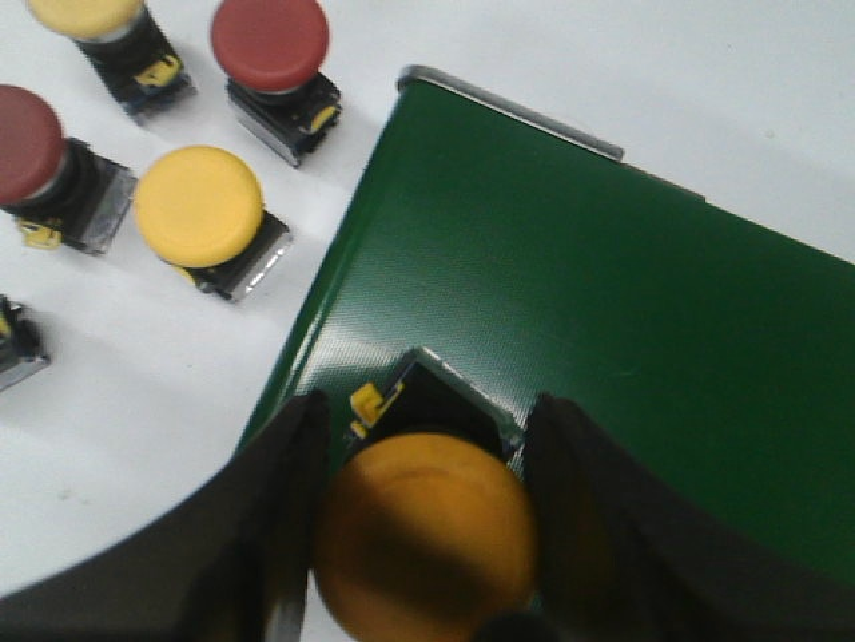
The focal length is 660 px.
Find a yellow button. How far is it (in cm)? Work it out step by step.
Position in the image: (197, 199)
Opposite edges: (138, 227), (258, 186)
Span in the image = √((258 - 138)² + (227 - 186)²) = 127 px
Actual span ≈ 3.8 cm
Distance from the camera = focal length × actual span / span in the image = 660 × 3.8 / 127 = 19.7 cm
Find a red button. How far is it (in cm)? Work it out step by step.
Position in the image: (271, 43)
Opposite edges: (213, 46), (327, 46)
Span in the image = 327 - 213 = 114 px
Actual span ≈ 3.6 cm
Distance from the camera = focal length × actual span / span in the image = 660 × 3.6 / 114 = 20.8 cm
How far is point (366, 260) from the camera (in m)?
0.211
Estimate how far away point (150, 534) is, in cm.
7.6
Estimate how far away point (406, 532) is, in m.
0.102
